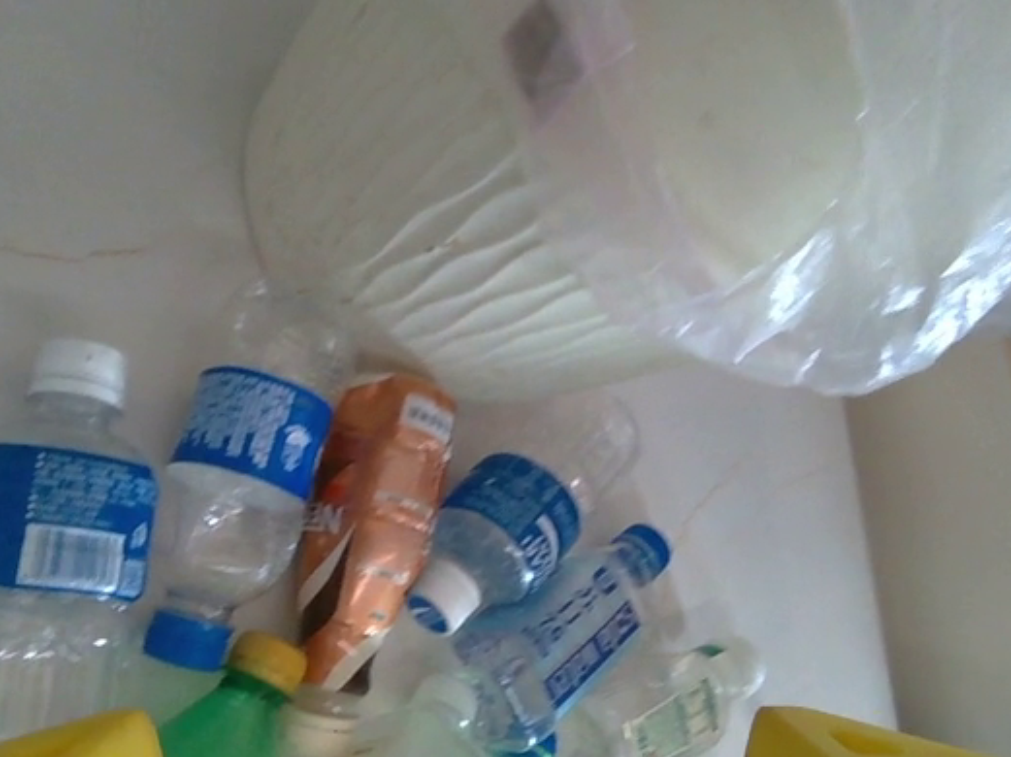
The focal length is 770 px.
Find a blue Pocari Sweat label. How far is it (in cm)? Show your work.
Pixel: (43, 515)
Opposite edges: (41, 588), (54, 449)
Apparent size = √((54 − 41)² + (588 − 449)²) = 140 px
Actual size ≈ 4.4 cm
Distance = focal length × actual size / apparent size = 770 × 4.4 / 140 = 24.2 cm
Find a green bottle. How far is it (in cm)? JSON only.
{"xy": [220, 752], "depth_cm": 27.2}
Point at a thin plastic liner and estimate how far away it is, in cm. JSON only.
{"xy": [928, 247], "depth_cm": 16.5}
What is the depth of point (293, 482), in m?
0.30
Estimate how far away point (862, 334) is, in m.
0.19
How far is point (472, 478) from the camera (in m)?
0.38
